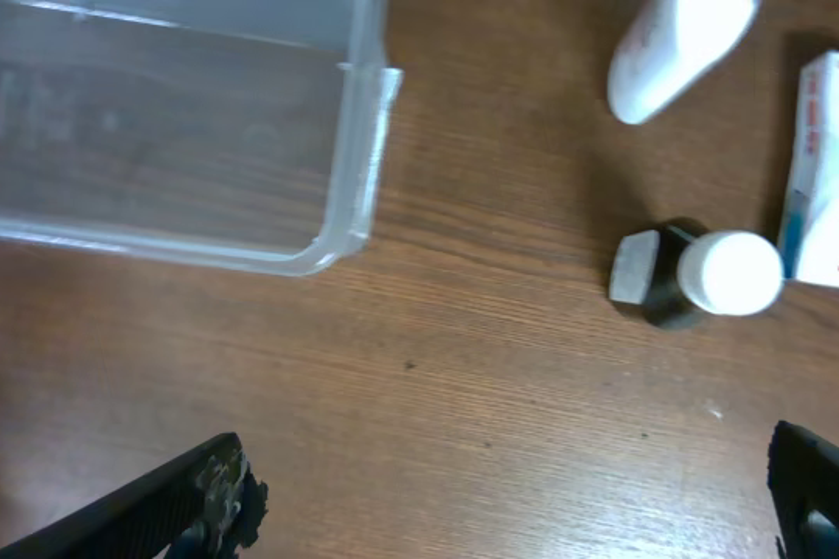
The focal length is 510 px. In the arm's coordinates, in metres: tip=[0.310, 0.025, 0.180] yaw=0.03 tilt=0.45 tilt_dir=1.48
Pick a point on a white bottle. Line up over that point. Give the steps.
White bottle: pixel (687, 31)
Where the gripper would land: (469, 347)
Gap right in the picture ≈ 0.082 m
Gap up in the picture ≈ 0.133 m
Picture right, in the arm's axes = (cos(yaw), sin(yaw)) = (cos(0.03), sin(0.03)) = (1.000, 0.030)
Picture up, in the arm's axes = (-sin(yaw), cos(yaw)) = (-0.030, 1.000)
Move = gap right × picture right + gap up × picture up = 0.082 × (1.000, 0.030) + 0.133 × (-0.030, 1.000) = (0.078, 0.135) m
Goal = tip + move = (0.310, 0.025) + (0.078, 0.135) = (0.388, 0.160) m
Distance to move = √(0.078² + 0.135²) = 0.156 m
Already lined up (within 0.02 m)? 0.156 ≥ 0.02, so no
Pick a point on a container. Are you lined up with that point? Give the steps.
Container: pixel (193, 109)
Where the gripper would land: (469, 347)
Gap right in the picture ≈ -0.153 m
Gap up in the picture ≈ 0.132 m
Picture right, in the arm's axes = (cos(yaw), sin(yaw)) = (cos(0.03), sin(0.03)) = (1.000, 0.030)
Picture up, in the arm's axes = (-sin(yaw), cos(yaw)) = (-0.030, 1.000)
Move = gap right × picture right + gap up × picture up = -0.153 × (1.000, 0.030) + 0.132 × (-0.030, 1.000) = (-0.157, 0.127) m
Goal = tip + move = (0.310, 0.025) + (-0.157, 0.127) = (0.153, 0.152) m
Distance to move = √((-0.157)² + 0.127²) = 0.202 m
Lined up (within 0.02 m)? 0.202 ≥ 0.02, so no
